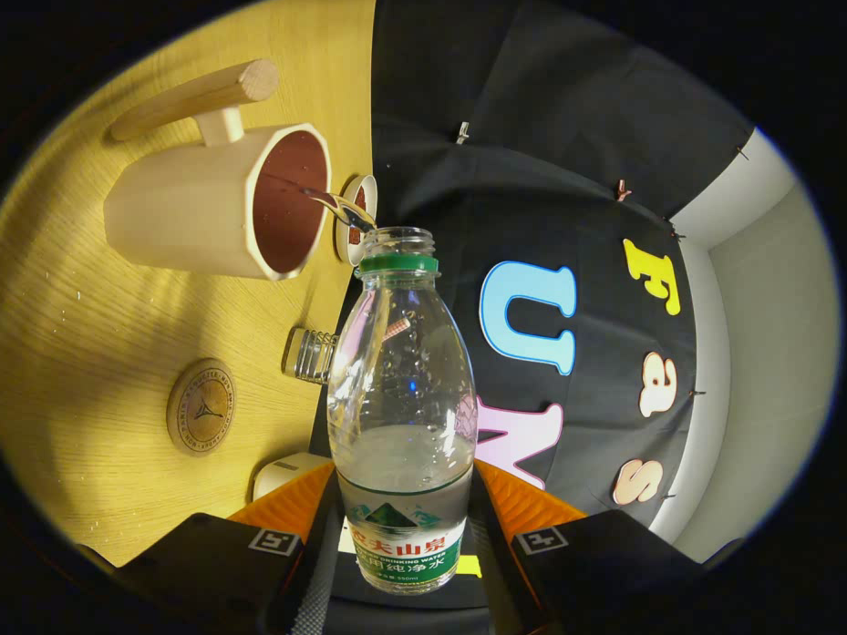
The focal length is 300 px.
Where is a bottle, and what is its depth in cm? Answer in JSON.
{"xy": [403, 404], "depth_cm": 9.8}
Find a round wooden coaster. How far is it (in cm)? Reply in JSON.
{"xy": [201, 405], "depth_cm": 20.2}
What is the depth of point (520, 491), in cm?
10.1
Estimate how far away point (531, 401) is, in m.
0.662
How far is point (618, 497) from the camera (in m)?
0.631
